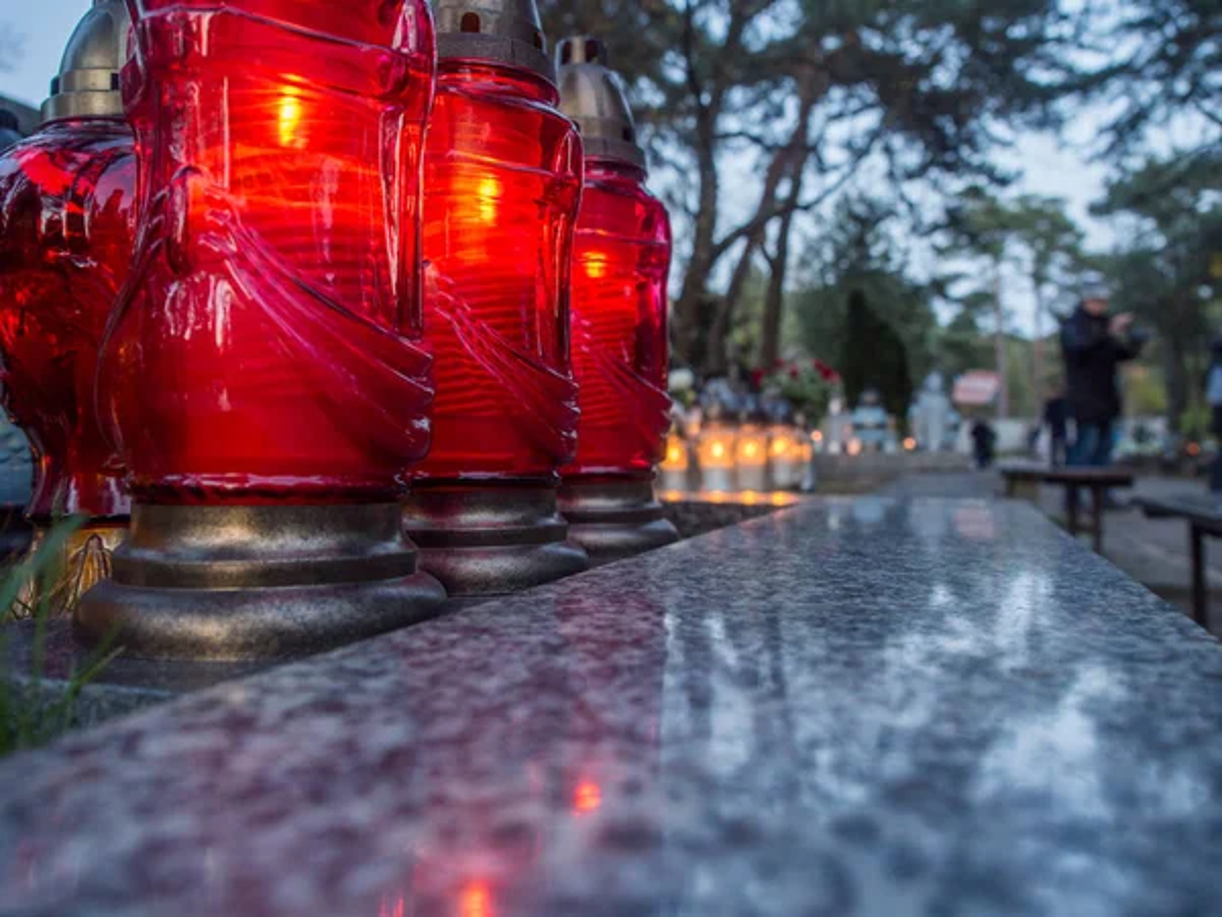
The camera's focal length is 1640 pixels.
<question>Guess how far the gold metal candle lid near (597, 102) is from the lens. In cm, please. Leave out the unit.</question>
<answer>91.8</answer>
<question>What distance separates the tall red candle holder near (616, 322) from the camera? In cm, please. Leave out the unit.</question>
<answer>93.6</answer>
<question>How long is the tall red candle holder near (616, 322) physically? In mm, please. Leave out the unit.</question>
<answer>292</answer>
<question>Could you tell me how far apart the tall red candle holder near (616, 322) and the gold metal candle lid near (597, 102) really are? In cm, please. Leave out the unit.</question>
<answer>12.4</answer>
